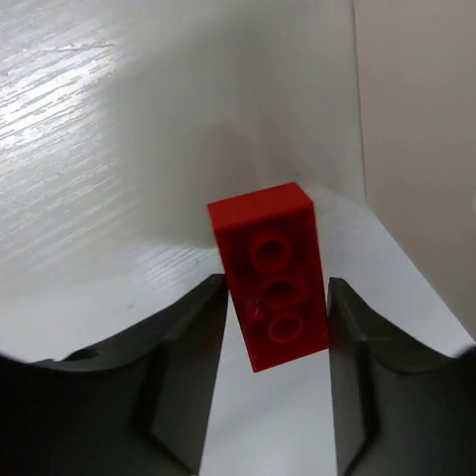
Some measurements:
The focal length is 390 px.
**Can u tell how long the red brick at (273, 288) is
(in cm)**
6.4

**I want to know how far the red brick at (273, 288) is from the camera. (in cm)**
13.5

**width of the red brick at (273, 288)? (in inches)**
1.2

